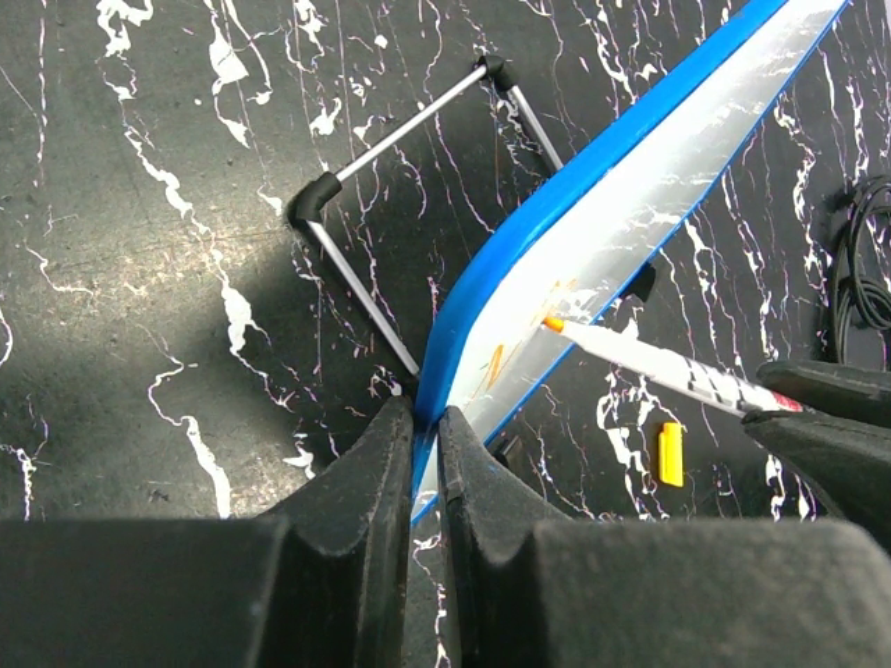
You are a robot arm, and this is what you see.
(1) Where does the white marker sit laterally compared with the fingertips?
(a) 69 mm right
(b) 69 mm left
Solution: (a) 69 mm right
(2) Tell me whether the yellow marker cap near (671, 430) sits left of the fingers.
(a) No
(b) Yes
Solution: (a) No
